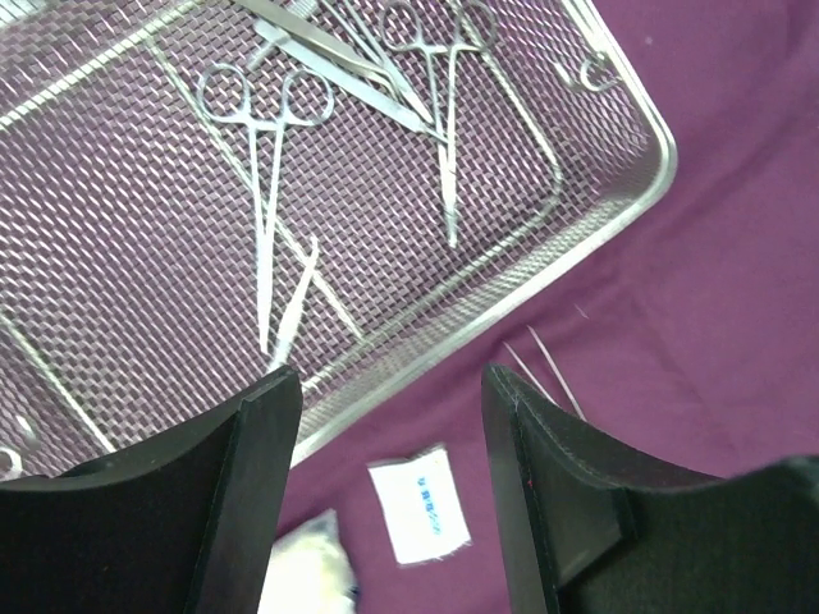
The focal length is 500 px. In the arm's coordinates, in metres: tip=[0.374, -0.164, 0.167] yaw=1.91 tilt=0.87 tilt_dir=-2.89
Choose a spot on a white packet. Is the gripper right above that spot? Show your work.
White packet: pixel (416, 491)
Going straight down, the gripper lands at: (374, 344)
Offset right in the image ≈ 0.024 m
Offset up in the image ≈ -0.088 m
Image right, in the arm's axes = (cos(yaw), sin(yaw)) = (cos(1.91), sin(1.91)) = (-0.333, 0.943)
Image up, in the arm's axes = (-sin(yaw), cos(yaw)) = (-0.943, -0.333)
Move = offset right × image right + offset up × image up = 0.024 × (-0.333, 0.943) + (-0.088) × (-0.943, -0.333) = (0.075, 0.052) m
Target = tip + move = (0.374, -0.164) + (0.075, 0.052) = (0.449, -0.112) m
Length of the move = √(0.075² + 0.052²) = 0.091 m
Lined up (within 0.02 m)? 0.091 ≥ 0.02, so no
